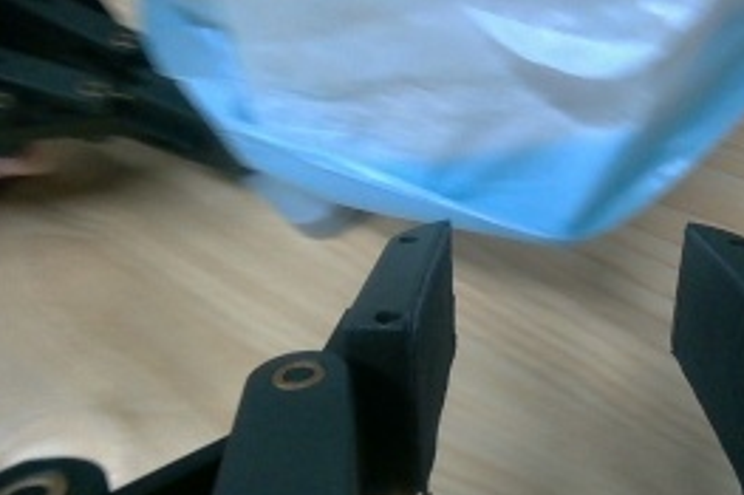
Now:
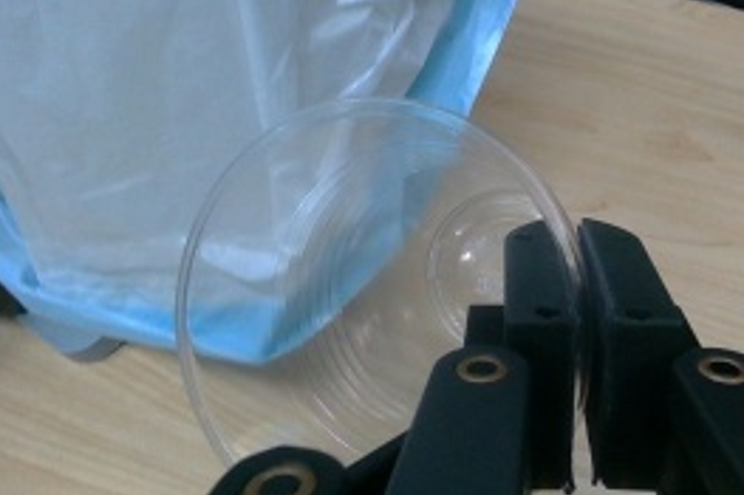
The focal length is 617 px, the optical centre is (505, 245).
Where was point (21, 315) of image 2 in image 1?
[247, 177]
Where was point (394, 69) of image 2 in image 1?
out of view
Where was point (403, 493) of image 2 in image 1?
on the gripper
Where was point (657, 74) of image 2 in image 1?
out of view
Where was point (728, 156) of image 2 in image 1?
out of view
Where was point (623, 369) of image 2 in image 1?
on the gripper
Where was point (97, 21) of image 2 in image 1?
out of view
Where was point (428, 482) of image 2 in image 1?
on the gripper
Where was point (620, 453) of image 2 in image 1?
on the gripper
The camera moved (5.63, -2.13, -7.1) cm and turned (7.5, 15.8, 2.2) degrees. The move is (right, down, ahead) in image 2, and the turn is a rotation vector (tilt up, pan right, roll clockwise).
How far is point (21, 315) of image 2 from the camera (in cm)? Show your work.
In image 1: (247, 177)
Lens distortion: small
With the camera's turn undone = (247, 177) rotated by (-7.5, -15.8, -2.2) degrees = (15, 269)
Parallax in y = 269 - 315 = -46 px
Pixels from centre = 269 - 245 = 24 px
Depth = (focal length * move down - pixels from centre * move ahead) / parallax = (617 * (-2.13) - 24 * (-7.1)) / (-46) = (-1314.21 - (-170.4)) / (-46) = -1143.81 / (-46) = 24.9 cm
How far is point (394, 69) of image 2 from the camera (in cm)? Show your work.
In image 1: out of view, so can't triangulate
Depth by eye ~ 17.5 cm
